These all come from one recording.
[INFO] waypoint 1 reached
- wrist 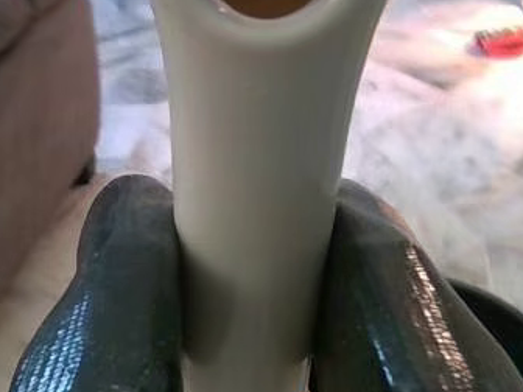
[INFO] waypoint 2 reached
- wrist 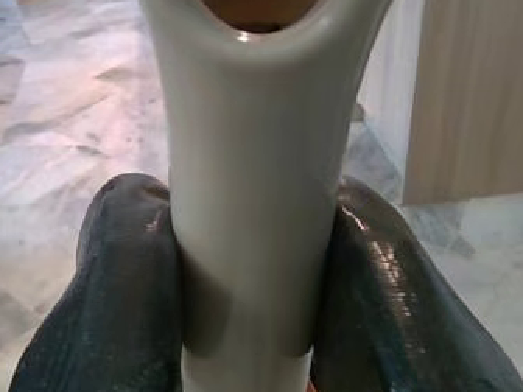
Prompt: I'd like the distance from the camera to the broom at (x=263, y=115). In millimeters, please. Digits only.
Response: 64

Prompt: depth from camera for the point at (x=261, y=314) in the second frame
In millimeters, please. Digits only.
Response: 83

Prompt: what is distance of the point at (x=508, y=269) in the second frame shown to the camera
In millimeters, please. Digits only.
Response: 1185

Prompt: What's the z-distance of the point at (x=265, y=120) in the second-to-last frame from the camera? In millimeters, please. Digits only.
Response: 66

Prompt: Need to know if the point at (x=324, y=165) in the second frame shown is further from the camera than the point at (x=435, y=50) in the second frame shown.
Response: Nope.

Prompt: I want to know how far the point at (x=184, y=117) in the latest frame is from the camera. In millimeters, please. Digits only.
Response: 71

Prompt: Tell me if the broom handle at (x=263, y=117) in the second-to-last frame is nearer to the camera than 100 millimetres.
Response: Yep.

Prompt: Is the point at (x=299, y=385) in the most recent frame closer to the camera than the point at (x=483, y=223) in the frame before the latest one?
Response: Yep.

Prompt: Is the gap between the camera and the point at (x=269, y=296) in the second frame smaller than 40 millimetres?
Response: Nope.

